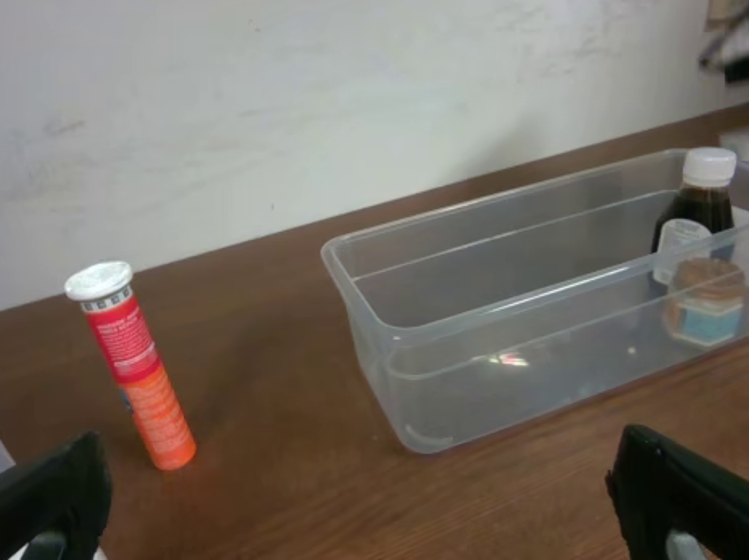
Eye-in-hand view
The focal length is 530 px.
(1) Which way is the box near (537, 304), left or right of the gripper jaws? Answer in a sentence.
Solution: To grasp the box near (537, 304), the jaws have to slide right.
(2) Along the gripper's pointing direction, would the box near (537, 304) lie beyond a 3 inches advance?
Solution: Yes.
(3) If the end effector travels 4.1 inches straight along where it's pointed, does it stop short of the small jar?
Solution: Yes.
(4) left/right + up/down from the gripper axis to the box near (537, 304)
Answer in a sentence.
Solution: The sideways and vertical offset from the gripper's axis to the box near (537, 304) is 3.6 inches to the right and 2.6 inches down.
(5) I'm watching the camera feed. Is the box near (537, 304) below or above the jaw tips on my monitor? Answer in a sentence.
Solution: In the picture, the box near (537, 304) is above the jaw tips.
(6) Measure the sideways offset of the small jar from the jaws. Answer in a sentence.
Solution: Taken left-right from the claw, the small jar is located 8.6 inches to the right.
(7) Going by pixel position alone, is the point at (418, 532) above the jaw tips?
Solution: No.
